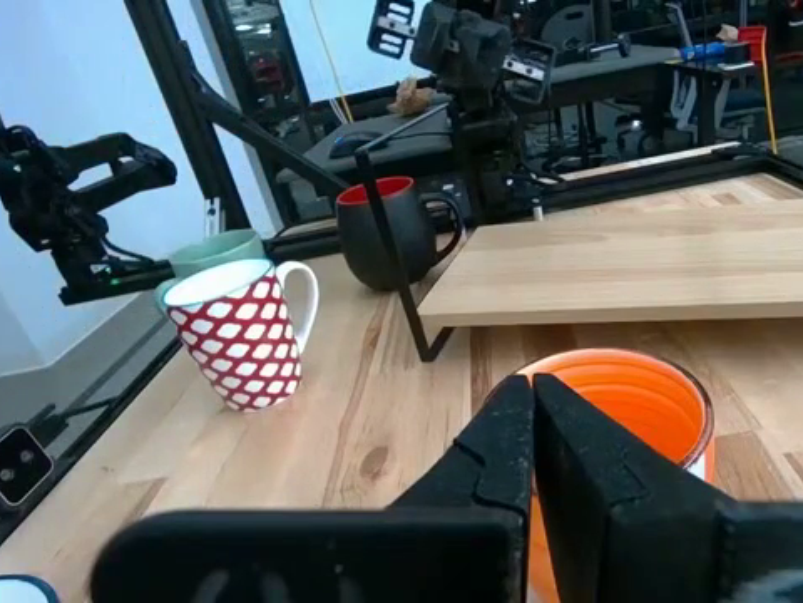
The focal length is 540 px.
If I exchange the positions of the orange mug seen at <631, 384> and the red-lined mug seen at <226, 307>, which way does the red-lined mug seen at <226, 307> travel in this photo, left or right?

right

The arm must reach the red-lined mug seen at <226, 307>, starting from the orange mug seen at <631, 384>; which direction across the image is that, left or right?

left

Does reaching the orange mug seen at <631, 384> with the camera take a longer move than reaching the red-lined mug seen at <226, 307>?

no

